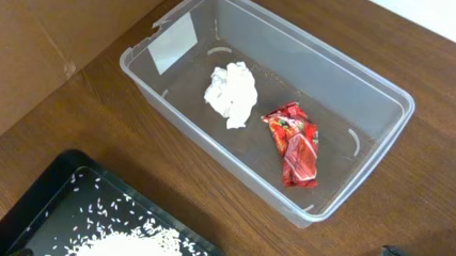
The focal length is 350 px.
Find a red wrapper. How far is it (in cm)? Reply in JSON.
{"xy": [293, 128], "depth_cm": 44.1}
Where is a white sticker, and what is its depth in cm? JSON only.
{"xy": [177, 41], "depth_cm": 50.8}
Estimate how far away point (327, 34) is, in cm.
54.8
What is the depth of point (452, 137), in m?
0.451
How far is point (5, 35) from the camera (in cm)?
44.0
